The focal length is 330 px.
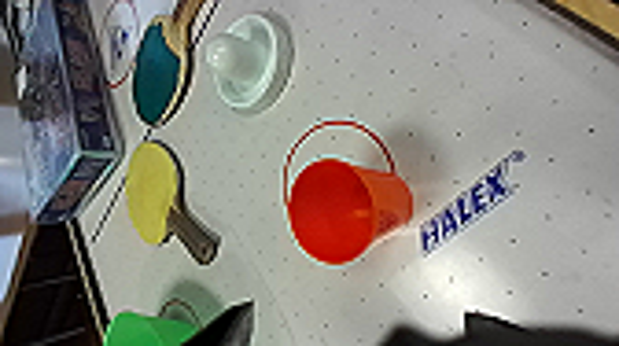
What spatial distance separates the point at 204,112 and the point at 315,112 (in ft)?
0.621

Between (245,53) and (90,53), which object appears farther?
(90,53)

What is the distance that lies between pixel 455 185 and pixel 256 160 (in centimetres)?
22.0

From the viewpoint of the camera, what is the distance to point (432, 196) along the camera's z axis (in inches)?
10.19

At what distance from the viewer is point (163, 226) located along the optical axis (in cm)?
49.6

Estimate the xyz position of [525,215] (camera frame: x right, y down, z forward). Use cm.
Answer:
(14.3, 2.8, 22.0)

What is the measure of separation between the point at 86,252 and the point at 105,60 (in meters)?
0.406

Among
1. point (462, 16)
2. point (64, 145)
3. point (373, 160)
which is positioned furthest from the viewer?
point (64, 145)

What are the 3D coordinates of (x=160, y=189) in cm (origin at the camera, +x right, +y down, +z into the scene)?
(-22.5, 2.5, 50.5)

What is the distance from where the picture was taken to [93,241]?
2.275 feet

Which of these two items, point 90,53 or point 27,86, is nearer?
point 90,53

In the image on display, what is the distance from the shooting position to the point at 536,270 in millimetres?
216

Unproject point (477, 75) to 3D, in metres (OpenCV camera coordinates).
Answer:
(0.121, -0.070, 0.239)

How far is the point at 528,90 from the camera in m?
0.220

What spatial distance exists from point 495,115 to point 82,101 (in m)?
0.657

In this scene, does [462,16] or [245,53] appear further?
[245,53]

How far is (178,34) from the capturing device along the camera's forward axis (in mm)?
464

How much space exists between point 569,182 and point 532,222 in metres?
0.033

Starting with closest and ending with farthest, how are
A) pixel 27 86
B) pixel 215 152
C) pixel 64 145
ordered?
1. pixel 215 152
2. pixel 64 145
3. pixel 27 86

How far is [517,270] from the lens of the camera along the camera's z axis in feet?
0.730

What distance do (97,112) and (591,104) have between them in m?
0.691

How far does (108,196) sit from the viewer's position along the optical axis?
0.646m

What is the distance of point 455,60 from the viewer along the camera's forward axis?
0.817 feet
